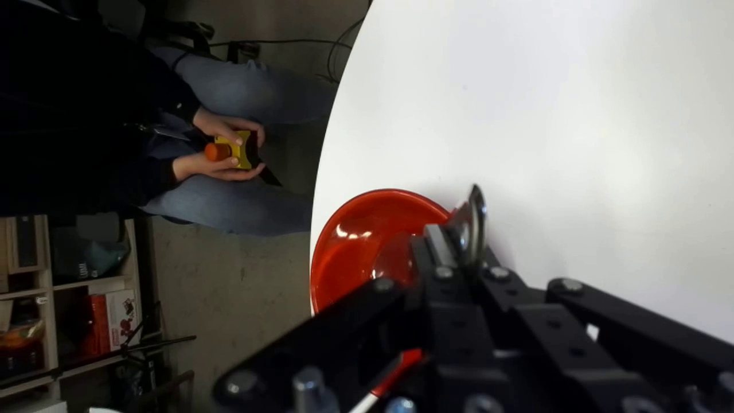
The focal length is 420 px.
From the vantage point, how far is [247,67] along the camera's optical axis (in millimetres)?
893

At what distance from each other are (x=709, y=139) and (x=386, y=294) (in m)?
0.25

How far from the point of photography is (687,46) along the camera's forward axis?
256mm

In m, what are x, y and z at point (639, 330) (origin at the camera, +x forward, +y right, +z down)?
(0.102, 0.066, 0.030)

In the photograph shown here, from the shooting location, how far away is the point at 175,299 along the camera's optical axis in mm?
1905

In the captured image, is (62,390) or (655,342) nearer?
(655,342)

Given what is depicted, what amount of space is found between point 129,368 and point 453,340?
2159mm

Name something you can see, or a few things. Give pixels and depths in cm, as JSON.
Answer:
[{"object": "red bowl", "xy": [344, 252], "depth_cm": 37.2}, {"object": "yellow box", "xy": [237, 149], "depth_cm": 84.9}]

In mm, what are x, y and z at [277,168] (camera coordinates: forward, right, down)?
(1482, -314, -131)

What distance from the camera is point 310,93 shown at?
1.00m

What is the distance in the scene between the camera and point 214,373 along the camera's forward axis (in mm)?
1746

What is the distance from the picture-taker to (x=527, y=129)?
31.4 cm

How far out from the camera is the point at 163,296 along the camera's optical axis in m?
1.97

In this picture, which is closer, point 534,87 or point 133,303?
point 534,87

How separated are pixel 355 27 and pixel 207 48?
44.6cm

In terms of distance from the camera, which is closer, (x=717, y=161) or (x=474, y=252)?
(x=474, y=252)

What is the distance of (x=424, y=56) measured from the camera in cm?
36.3

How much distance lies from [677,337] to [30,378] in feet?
6.64
